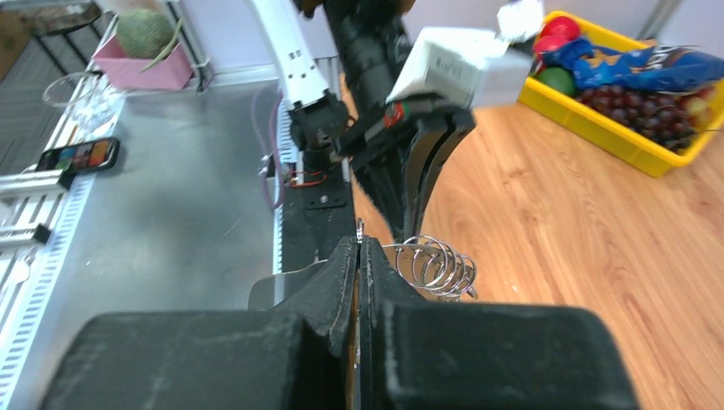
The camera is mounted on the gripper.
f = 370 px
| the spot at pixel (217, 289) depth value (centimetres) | 54 |
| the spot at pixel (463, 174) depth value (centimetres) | 63 |
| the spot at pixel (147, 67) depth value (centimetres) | 74 |
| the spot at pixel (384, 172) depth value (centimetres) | 29 |
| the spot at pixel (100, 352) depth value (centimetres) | 3 |
